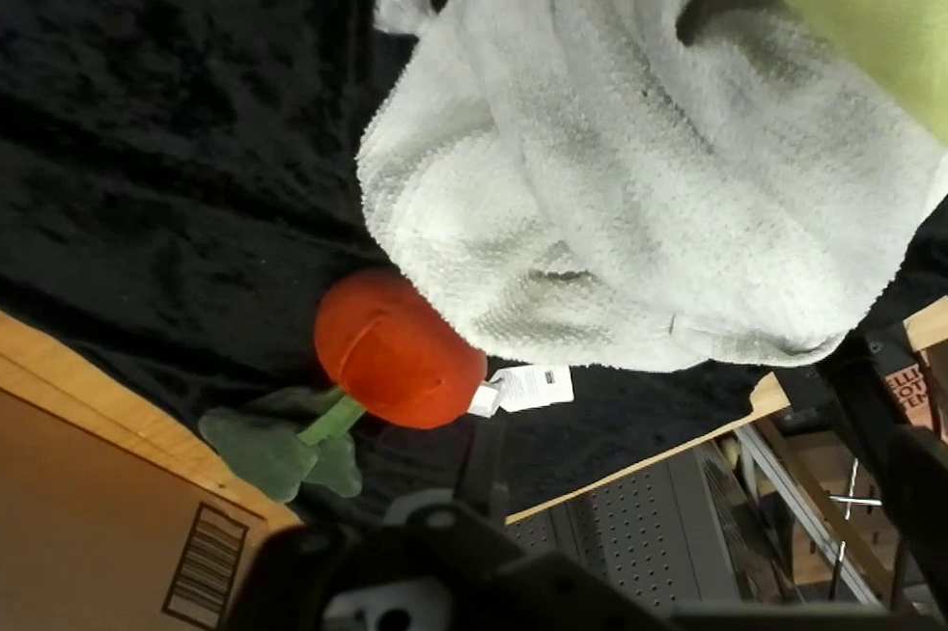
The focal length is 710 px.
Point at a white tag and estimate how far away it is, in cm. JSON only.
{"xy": [534, 384], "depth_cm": 41.6}
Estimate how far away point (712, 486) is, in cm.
121.8
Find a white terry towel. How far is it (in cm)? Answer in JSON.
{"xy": [650, 199], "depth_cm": 24.6}
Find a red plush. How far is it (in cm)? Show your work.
Pixel: (401, 363)
Edge pixels: (329, 291), (458, 416)
Apparent size = √((458 - 329)² + (416 - 291)²) = 180 px
Actual size ≈ 8.4 cm
Distance = focal length × actual size / apparent size = 710 × 8.4 / 180 = 33.1 cm
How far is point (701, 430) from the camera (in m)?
0.45
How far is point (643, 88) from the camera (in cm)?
22.2
